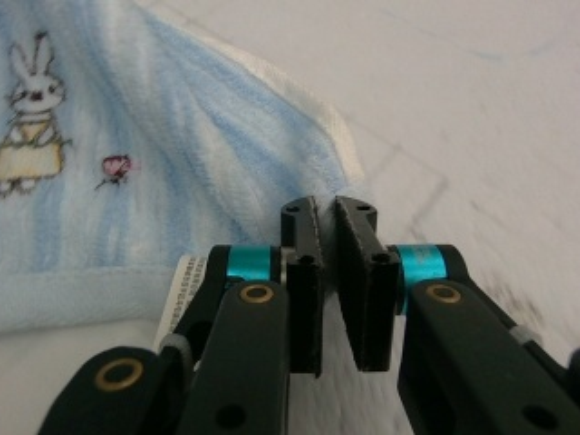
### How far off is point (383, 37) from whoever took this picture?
Approx. 159 mm

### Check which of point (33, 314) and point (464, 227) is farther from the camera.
Point (464, 227)

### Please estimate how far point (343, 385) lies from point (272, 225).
Approx. 44 mm

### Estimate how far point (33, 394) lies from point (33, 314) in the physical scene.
Approx. 21 mm

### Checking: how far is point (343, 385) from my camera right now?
Approx. 99 mm

